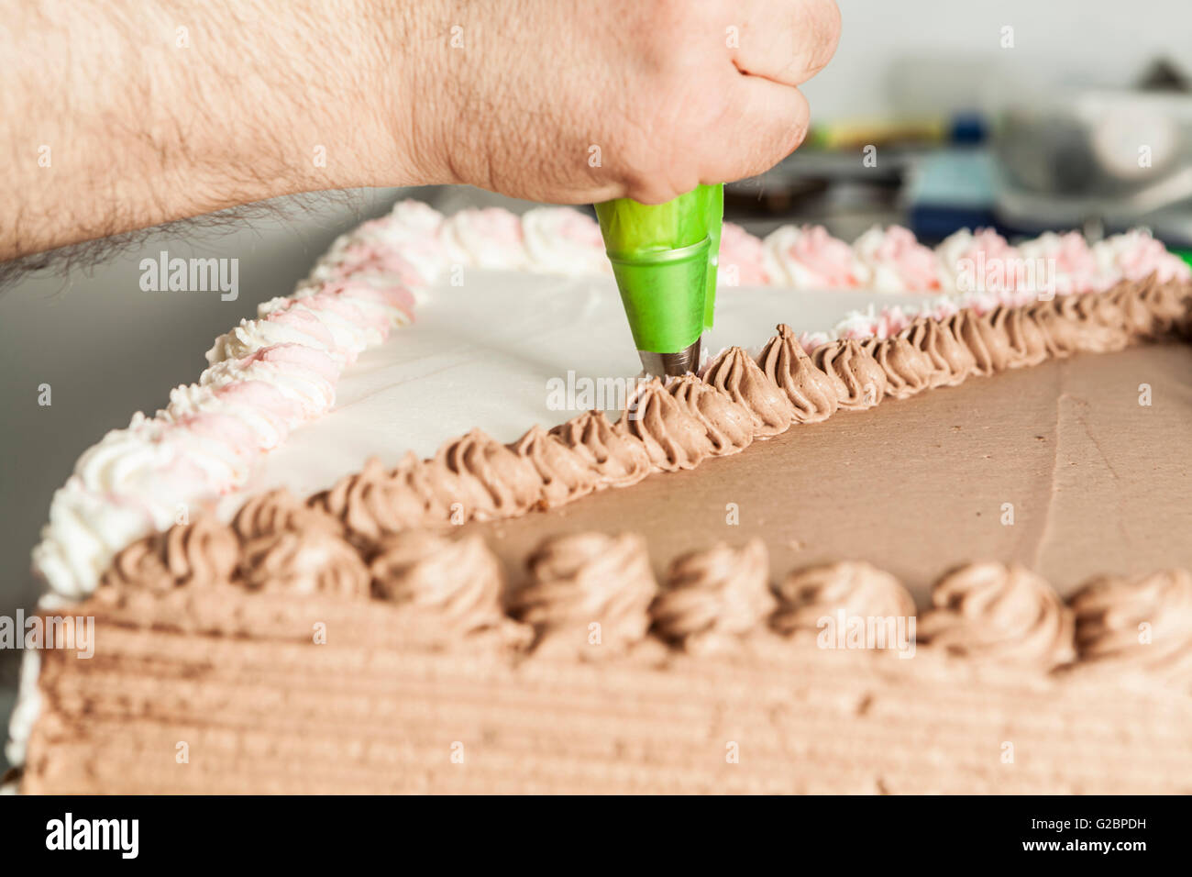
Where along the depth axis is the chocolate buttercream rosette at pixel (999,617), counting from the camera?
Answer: Around 43.1 centimeters.
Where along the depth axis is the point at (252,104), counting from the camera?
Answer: Around 47.8 centimeters.
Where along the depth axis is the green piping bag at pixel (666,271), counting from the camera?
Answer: Around 52.1 centimeters.
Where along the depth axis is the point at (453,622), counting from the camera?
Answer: Around 43.9 centimeters.
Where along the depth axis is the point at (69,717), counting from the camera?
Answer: Around 44.9 centimeters.
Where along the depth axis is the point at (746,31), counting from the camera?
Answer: Around 48.4 centimeters.
